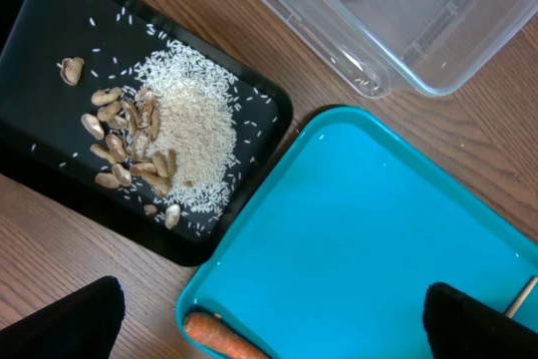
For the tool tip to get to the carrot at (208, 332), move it 68 mm to the left, 216 mm down and 159 mm forward.
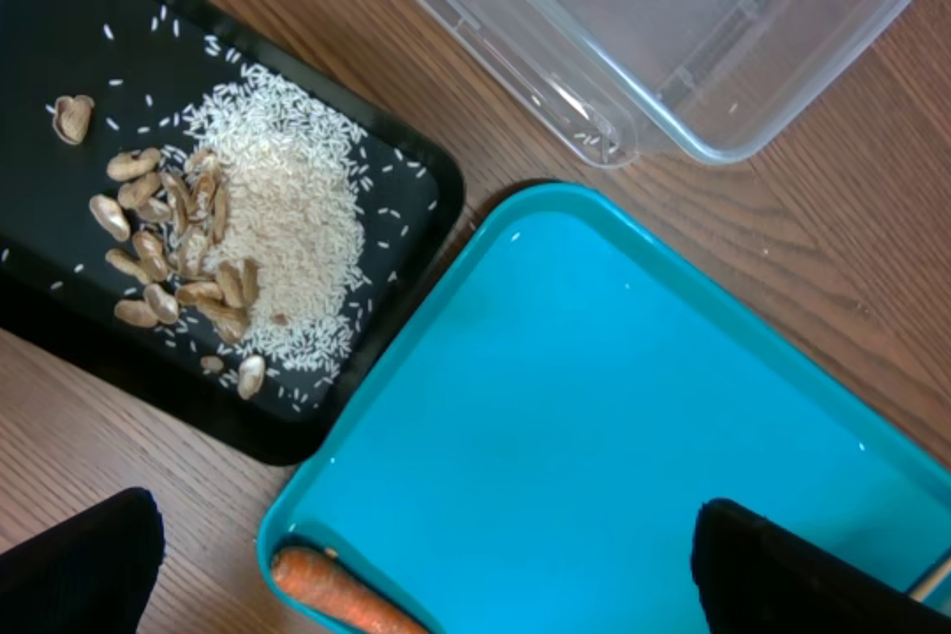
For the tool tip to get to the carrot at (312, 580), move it 68 mm to the left, 212 mm down and 161 mm forward.
